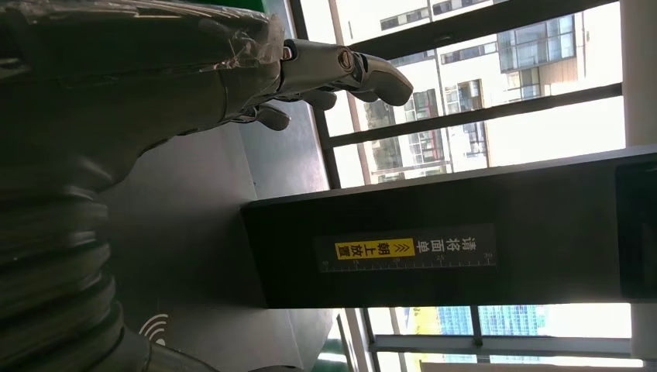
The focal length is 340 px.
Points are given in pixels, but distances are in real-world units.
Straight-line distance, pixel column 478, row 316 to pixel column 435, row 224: 2.30m.
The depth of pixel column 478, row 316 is 2.29m.
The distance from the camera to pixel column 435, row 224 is 0.36m.
